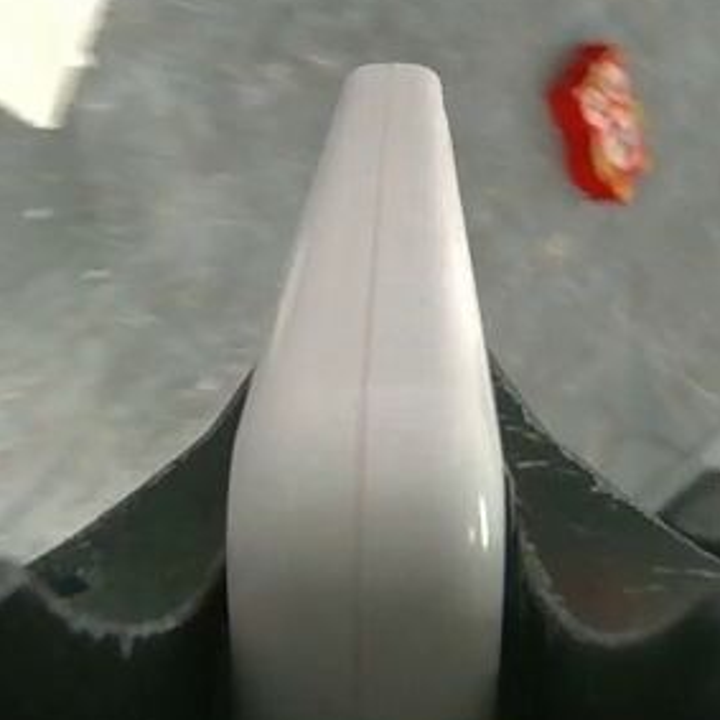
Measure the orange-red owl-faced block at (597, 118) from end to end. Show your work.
True span ≈ 7.8 cm
Opposite edges: (576, 49), (623, 202)
Apparent span = √((623 - 576)² + (202 - 49)²) = 160 px
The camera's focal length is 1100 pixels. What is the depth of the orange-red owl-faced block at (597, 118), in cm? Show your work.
Distance = focal length · true span / apparent span = 1100 · 7.8 / 160 = 53.6 cm
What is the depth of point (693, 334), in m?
0.66
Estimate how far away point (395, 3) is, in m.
0.43
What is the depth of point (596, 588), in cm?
7.4
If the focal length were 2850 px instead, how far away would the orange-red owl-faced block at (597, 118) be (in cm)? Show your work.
Distance = focal length · true span / apparent span = 2850 · 7.8 / 160 = 138.9 cm
